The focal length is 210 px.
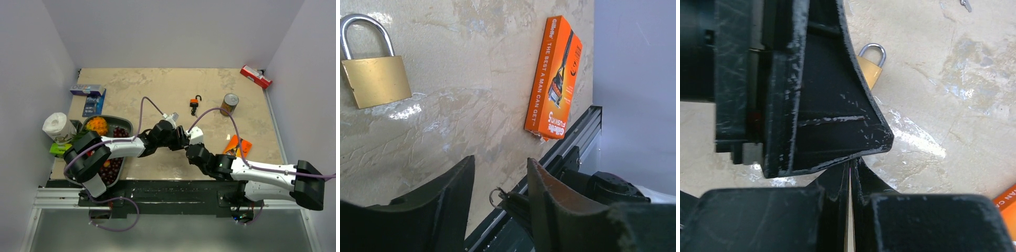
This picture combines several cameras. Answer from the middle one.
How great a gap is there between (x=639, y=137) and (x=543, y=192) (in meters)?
0.60

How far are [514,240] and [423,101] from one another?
0.27 meters

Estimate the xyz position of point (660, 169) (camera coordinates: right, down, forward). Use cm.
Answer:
(43.0, 12.1, 58.1)

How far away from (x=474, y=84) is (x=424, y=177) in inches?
4.15

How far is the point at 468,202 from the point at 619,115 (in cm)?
57.9

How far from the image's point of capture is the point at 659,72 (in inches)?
18.73

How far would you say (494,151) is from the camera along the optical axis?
26.4cm

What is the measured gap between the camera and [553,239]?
5.7 cm

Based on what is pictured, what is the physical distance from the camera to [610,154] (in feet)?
2.14

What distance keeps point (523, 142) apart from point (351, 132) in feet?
0.72

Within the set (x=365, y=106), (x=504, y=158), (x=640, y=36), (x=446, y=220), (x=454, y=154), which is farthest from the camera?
(x=640, y=36)

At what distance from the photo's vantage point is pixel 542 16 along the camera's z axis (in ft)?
0.99

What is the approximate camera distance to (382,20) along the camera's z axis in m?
0.14

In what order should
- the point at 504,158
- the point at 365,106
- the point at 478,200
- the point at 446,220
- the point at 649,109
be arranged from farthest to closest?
the point at 649,109, the point at 504,158, the point at 478,200, the point at 365,106, the point at 446,220

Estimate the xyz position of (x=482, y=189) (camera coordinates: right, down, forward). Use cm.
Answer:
(-3.6, 7.8, 25.8)

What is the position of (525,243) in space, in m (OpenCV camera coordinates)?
(0.025, 0.209, 0.366)

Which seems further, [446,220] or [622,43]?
[622,43]

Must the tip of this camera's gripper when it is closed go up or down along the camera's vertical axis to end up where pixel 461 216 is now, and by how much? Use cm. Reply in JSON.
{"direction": "down", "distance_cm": 1.9}

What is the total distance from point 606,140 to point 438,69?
0.59 m

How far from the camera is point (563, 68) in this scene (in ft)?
1.10

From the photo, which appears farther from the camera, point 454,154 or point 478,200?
point 478,200

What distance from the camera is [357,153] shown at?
0.14 metres

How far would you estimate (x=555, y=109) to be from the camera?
336 millimetres

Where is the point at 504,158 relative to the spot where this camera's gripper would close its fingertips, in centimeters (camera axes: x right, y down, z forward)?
(-0.1, 1.8, 13.5)

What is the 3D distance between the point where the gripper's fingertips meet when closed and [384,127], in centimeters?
9.3

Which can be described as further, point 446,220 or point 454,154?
point 454,154

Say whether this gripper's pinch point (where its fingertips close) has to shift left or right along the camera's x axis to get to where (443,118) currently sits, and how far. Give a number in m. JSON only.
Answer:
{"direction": "left", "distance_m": 0.057}
